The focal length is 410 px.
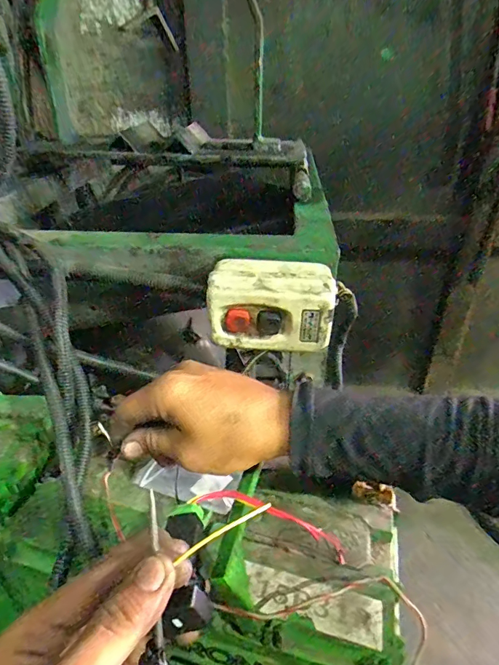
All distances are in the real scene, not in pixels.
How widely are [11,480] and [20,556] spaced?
6.7 centimetres

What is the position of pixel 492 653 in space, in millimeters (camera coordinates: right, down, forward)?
(444, 587, 743)

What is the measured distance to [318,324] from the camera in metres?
0.323

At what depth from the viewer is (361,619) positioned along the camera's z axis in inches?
10.24

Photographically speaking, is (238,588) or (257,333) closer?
(238,588)

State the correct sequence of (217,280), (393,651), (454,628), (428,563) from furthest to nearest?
1. (428,563)
2. (454,628)
3. (217,280)
4. (393,651)

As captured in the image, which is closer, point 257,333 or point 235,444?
point 235,444

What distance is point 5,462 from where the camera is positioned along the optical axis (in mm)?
377

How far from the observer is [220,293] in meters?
0.315

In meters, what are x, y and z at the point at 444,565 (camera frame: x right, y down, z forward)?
(0.413, 0.493, 0.862)

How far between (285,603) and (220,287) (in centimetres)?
22.3

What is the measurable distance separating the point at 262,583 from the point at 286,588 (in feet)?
0.052

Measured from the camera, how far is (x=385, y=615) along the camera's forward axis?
10.30 inches

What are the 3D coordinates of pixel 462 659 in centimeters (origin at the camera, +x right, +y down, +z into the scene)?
(38.2, 58.8, 73.2)

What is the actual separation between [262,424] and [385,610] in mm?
145

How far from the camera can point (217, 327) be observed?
0.334 metres

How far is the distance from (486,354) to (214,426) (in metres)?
1.238

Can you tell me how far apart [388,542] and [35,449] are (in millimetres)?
327

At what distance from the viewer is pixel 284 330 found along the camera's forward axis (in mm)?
331

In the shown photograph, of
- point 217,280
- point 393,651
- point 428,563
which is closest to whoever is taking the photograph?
point 393,651

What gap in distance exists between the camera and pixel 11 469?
14.69 inches

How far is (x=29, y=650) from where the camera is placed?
7.22 inches

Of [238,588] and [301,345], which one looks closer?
[238,588]
